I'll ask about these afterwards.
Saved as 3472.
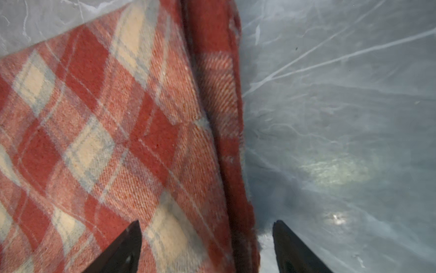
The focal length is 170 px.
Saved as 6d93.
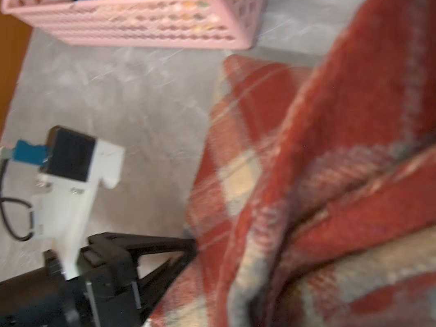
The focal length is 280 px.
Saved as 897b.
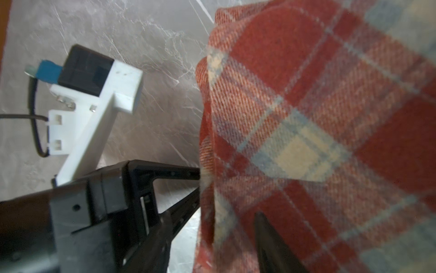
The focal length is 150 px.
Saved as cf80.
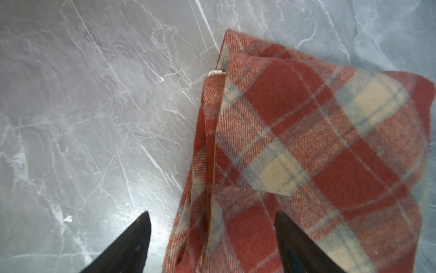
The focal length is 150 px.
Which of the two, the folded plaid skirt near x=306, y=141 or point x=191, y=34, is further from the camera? point x=191, y=34
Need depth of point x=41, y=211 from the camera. around 0.143 m
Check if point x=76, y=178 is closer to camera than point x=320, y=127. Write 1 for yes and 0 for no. 0
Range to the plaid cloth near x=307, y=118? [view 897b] around 0.096 m
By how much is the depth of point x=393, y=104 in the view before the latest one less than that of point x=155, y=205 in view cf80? 0.069 m
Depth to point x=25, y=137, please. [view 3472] around 0.138 m
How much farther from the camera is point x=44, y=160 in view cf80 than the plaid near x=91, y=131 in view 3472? 0.023 m
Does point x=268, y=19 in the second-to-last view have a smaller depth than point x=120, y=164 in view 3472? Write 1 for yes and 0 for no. 1
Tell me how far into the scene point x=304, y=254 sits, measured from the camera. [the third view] around 0.097 m
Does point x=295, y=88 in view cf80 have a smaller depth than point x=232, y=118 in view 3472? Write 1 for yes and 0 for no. 0
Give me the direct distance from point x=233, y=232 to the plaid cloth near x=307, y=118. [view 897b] around 0.087 m
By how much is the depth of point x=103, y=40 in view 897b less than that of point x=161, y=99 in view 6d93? 0.118 m
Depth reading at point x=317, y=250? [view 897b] around 0.097 m
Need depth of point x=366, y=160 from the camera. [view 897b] around 0.089 m
